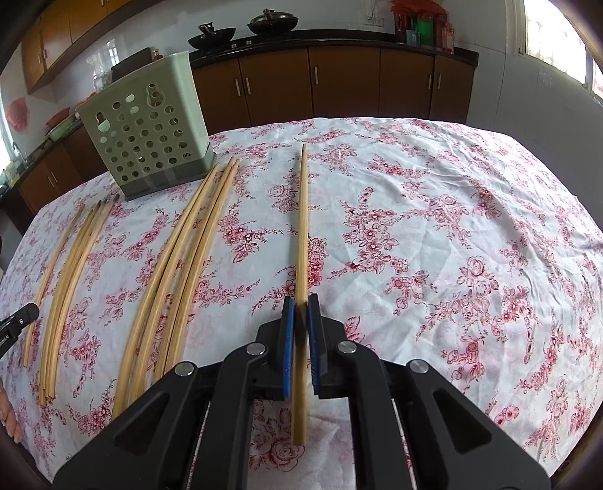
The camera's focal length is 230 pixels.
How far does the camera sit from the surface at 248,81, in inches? 40.5 inches.
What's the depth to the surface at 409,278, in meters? 0.135 meters.
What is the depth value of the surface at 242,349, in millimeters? 77 millimeters.
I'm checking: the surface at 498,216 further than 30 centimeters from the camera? No.
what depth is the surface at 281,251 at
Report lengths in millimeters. 158 millimeters.
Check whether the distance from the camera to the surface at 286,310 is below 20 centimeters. Yes.
